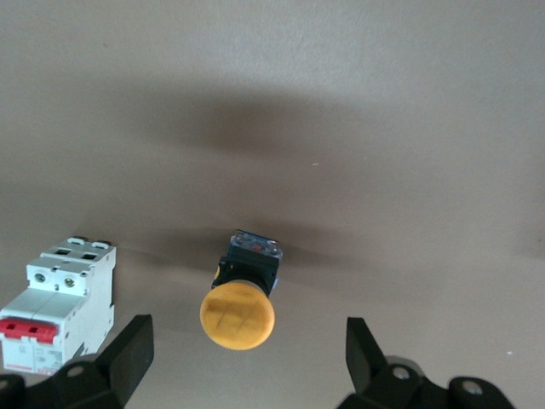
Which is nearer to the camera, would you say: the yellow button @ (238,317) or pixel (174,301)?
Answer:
the yellow button @ (238,317)
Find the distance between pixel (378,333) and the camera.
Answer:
0.267 m
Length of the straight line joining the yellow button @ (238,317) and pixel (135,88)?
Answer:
0.150 m
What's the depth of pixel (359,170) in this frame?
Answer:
0.222 m
